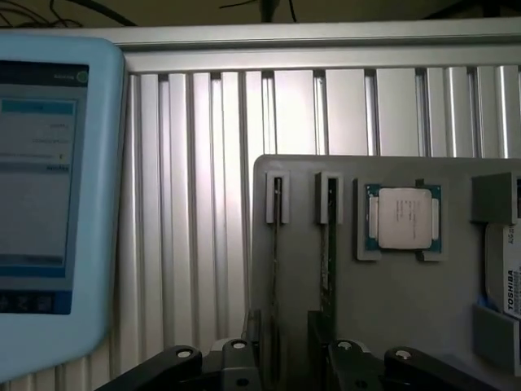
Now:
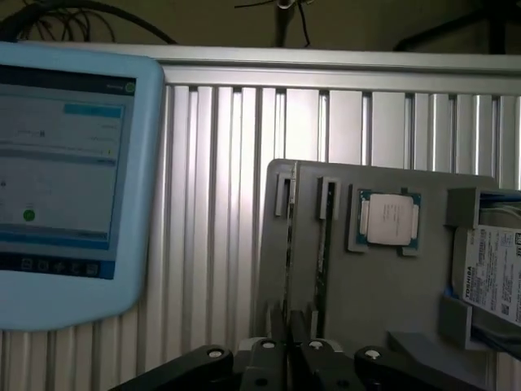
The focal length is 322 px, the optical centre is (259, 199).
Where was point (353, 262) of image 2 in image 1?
[366, 273]
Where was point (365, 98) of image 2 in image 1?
[367, 78]
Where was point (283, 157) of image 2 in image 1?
[275, 152]
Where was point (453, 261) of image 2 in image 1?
[485, 265]
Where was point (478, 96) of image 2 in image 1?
[501, 67]
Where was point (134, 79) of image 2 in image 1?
[87, 66]
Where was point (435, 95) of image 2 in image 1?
[451, 69]
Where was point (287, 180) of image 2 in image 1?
[278, 179]
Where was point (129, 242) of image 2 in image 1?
[89, 266]
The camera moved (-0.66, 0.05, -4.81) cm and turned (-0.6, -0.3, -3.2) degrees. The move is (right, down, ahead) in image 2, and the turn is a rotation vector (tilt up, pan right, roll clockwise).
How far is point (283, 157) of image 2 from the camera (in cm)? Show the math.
Same point in image 1: (275, 152)
Lens distortion: small
With the camera's turn undone = (275, 152) rotated by (0.6, 0.3, 3.2) degrees = (279, 150)
Shift in y = 150 - 157 = -7 px, too small to triangulate
Depth ≈ 29.2 cm
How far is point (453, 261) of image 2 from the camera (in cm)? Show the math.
Same point in image 1: (485, 265)
Lens distortion: small
With the camera's turn undone = (485, 265) rotated by (0.6, 0.3, 3.2) degrees = (483, 274)
Shift in x = 483 - 453 = 30 px
Pixels from centre = 483 - 259 = 224 px
Depth = (focal length * move right - pixels from centre * move ahead) / shift = (322 * (-0.66) - 224 * (-4.81)) / 30 = (-212.52 - (-1077.44)) / 30 = 864.92 / 30 = 28.8 cm
